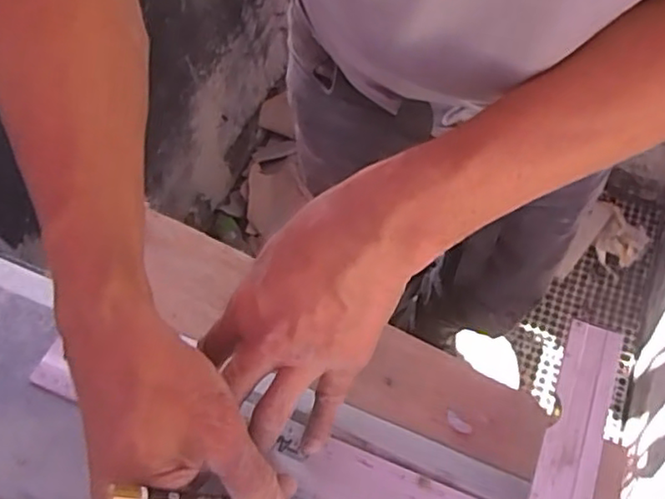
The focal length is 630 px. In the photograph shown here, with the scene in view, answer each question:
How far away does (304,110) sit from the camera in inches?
23.16

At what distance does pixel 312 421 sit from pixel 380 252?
126 millimetres

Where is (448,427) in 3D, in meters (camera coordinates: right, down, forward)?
(0.081, 0.118, 0.434)

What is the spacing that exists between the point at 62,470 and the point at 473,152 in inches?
12.50

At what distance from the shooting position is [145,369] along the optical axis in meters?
0.318

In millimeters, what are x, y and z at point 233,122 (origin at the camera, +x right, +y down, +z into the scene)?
(-285, -387, 1885)

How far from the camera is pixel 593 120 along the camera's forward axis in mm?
298

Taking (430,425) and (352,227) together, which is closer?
(352,227)

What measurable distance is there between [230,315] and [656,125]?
0.249 m

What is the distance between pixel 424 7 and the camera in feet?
0.925

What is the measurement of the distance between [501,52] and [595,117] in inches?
2.24

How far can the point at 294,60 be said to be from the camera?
22.30 inches

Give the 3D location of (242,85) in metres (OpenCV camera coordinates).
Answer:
(-0.253, -0.484, 1.829)

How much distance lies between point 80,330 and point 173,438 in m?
0.070

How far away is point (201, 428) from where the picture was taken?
0.322m

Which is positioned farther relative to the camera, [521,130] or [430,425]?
[430,425]

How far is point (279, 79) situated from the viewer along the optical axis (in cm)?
202.0

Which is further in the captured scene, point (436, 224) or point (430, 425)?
point (430, 425)

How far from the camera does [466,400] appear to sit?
440mm

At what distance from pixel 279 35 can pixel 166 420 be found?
1.731m

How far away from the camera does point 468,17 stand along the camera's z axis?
276 mm
